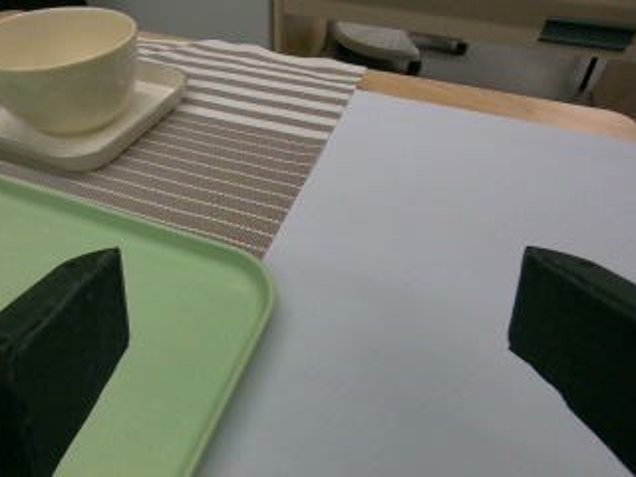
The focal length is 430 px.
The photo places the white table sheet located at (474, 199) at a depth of 30 centimeters.
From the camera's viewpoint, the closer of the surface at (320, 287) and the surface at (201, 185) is the surface at (320, 287).
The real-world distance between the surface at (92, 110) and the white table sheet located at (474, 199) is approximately 28 centimeters.
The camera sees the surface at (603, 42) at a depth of 122 centimeters.
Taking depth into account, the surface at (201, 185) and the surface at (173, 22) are 148 centimeters apart.
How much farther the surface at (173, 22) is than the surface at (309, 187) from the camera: 120 centimeters.
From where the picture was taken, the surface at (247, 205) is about 28 centimeters away.
